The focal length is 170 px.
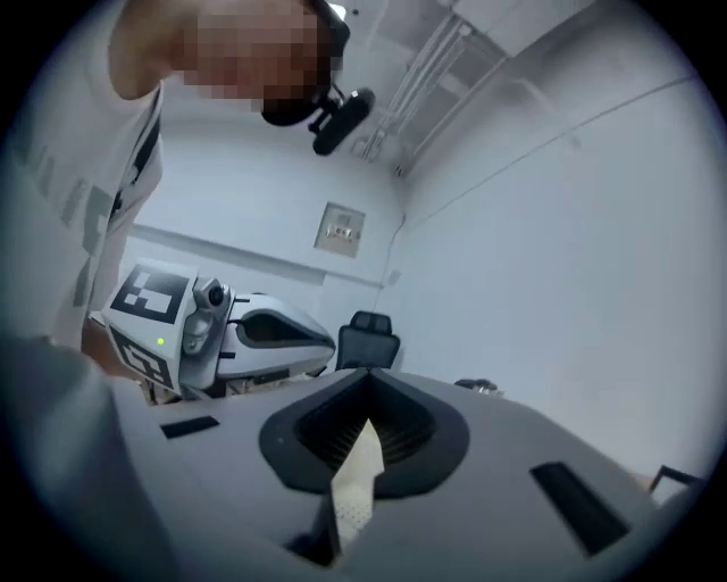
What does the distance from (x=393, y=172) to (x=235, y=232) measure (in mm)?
2147

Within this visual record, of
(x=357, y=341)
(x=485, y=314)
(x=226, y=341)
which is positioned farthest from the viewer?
(x=357, y=341)

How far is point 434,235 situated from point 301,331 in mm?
1556

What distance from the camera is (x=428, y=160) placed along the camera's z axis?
1702 mm

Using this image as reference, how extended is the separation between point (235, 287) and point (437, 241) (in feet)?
6.39

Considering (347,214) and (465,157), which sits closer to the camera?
(465,157)

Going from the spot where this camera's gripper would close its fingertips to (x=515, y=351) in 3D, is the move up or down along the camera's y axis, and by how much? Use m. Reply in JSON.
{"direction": "down", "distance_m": 0.260}

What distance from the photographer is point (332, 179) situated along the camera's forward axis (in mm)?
1853

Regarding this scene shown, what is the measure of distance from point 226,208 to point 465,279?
2292mm

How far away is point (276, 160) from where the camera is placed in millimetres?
1626

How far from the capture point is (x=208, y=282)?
11.0cm

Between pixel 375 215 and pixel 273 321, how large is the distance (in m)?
2.08

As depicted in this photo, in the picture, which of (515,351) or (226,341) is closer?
(226,341)

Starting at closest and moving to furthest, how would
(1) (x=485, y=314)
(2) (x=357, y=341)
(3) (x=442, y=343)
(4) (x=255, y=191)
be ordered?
(1) (x=485, y=314) < (3) (x=442, y=343) < (2) (x=357, y=341) < (4) (x=255, y=191)

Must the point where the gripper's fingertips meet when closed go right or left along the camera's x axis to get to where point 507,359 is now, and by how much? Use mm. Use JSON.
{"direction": "right", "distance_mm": 699}

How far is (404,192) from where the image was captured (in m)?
2.18

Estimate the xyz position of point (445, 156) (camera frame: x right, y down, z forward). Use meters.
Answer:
(0.821, -1.311, 1.396)

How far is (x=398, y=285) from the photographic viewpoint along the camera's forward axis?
1941mm

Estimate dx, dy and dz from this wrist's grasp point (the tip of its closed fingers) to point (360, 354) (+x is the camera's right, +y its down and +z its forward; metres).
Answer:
(-0.024, 0.476, 1.166)

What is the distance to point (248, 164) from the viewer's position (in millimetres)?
1510

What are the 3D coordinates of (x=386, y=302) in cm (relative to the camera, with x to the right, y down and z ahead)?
(25.0, 19.4, 191.8)

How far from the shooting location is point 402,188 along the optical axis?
7.160ft

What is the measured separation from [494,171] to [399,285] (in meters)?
1.39

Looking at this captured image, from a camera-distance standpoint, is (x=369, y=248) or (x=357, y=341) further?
(x=369, y=248)

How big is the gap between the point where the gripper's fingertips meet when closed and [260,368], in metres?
0.07

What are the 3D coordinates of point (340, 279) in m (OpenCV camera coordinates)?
(-0.264, -0.073, 1.835)

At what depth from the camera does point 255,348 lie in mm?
120
